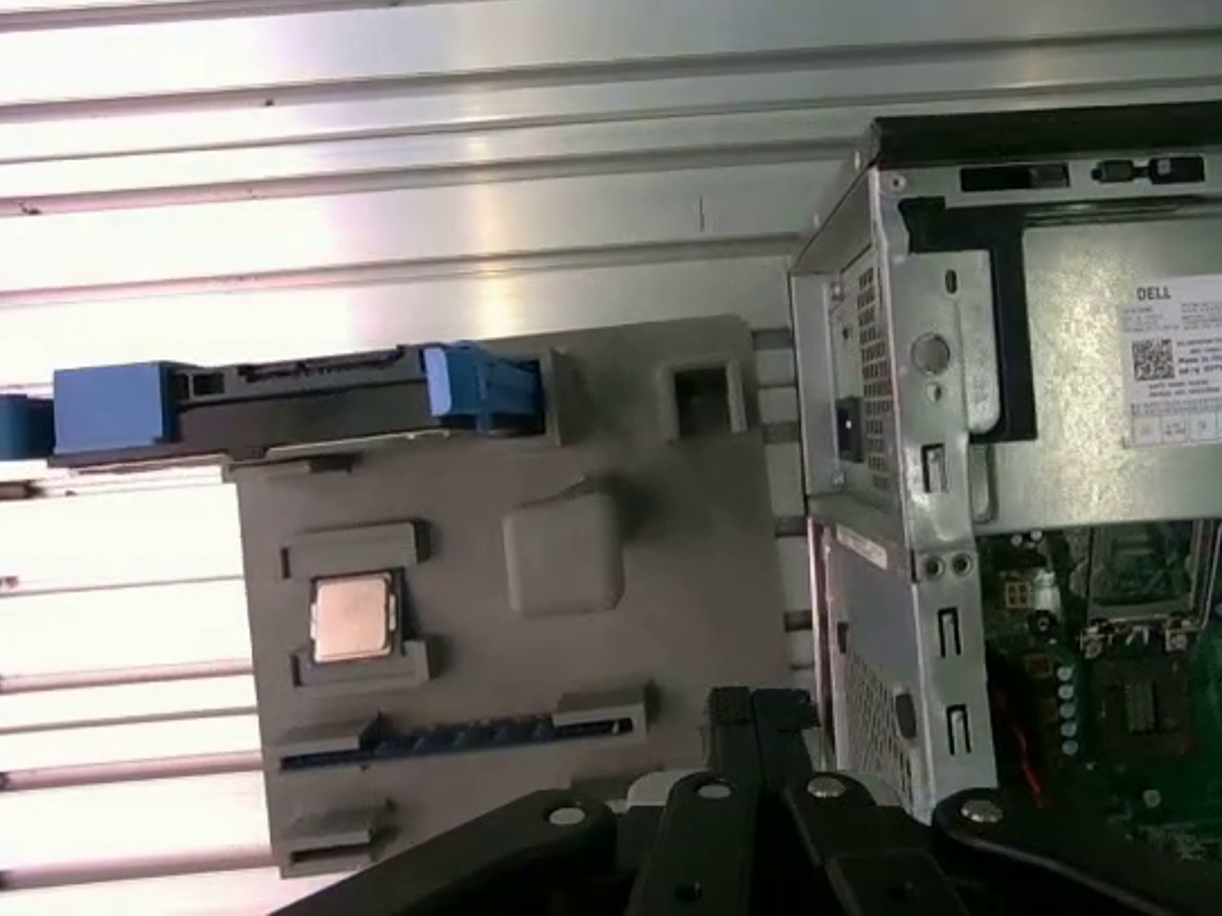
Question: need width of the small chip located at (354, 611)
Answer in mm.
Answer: 33

